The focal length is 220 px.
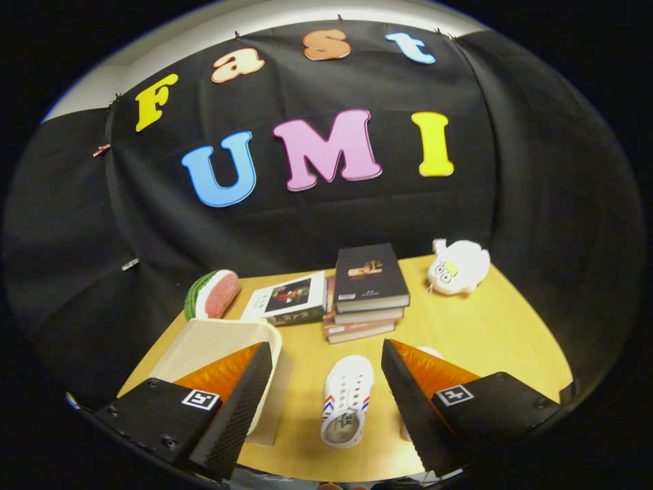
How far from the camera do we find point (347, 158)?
79.0 centimetres

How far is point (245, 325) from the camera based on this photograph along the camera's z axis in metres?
0.396

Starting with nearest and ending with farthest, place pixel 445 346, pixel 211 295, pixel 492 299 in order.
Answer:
pixel 445 346 < pixel 492 299 < pixel 211 295

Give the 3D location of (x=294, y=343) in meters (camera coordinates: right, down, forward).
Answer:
(-0.083, 0.286, 0.515)

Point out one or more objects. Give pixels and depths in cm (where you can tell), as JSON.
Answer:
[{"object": "white shoe", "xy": [347, 400]}, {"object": "white plush toy", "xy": [458, 267], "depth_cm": 54.0}, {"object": "wooden table", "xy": [486, 340], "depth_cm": 37.6}, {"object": "beige storage box", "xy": [213, 340], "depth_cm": 42.2}, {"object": "watermelon-slice toy", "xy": [213, 293], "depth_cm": 64.0}]

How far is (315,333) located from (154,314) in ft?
3.259

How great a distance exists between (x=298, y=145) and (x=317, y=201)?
26.8 cm

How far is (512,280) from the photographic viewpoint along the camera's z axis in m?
0.760

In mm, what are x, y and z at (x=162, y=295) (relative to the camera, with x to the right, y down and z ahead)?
(-900, 307, 957)

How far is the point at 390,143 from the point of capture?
754 millimetres

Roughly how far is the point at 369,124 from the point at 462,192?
0.506 m

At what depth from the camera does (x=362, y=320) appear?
1.616 ft

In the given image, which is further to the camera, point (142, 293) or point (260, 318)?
point (142, 293)

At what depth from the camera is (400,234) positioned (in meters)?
0.916

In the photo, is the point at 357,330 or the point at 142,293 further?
the point at 142,293

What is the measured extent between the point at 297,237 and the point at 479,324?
2.514 ft

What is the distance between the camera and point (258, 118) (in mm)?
722

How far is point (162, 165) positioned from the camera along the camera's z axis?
2.568ft
